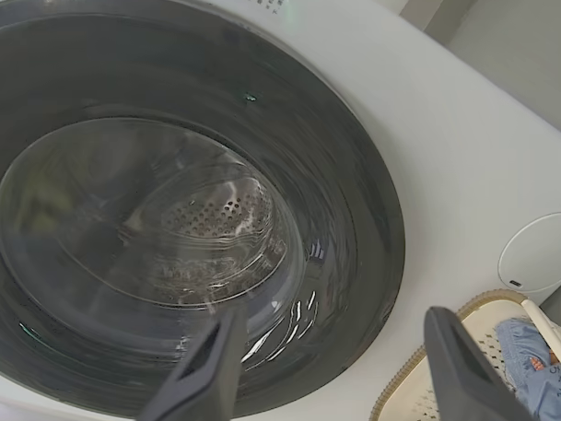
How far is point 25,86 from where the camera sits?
13.89 inches

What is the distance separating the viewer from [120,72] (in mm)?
343

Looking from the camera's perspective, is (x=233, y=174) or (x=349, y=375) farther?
(x=349, y=375)

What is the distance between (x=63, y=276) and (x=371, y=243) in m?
0.327

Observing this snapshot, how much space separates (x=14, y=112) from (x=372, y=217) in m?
0.295

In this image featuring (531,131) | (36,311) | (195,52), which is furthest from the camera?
(36,311)

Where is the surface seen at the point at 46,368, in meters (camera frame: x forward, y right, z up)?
(0.506, -0.255, -0.173)

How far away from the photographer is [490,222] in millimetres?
451

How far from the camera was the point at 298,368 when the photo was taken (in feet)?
1.684

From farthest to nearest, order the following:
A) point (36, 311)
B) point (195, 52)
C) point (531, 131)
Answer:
point (36, 311) > point (531, 131) > point (195, 52)

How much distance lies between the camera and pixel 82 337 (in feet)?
1.683

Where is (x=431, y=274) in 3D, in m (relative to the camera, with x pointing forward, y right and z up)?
(0.483, 0.165, -0.071)

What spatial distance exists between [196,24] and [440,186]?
256mm

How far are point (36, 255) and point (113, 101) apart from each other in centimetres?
21.0

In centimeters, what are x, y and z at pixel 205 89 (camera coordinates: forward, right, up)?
(34.6, -5.4, 8.8)

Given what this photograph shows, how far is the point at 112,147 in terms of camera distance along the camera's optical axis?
16.55 inches

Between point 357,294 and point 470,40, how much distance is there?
31.10 inches

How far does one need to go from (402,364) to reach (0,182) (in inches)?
18.64

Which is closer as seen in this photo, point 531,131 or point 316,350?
point 531,131

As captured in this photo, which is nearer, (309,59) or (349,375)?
(309,59)

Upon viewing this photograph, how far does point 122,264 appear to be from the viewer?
1.682 ft

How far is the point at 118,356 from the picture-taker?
0.525m

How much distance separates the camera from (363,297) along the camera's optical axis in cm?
44.7
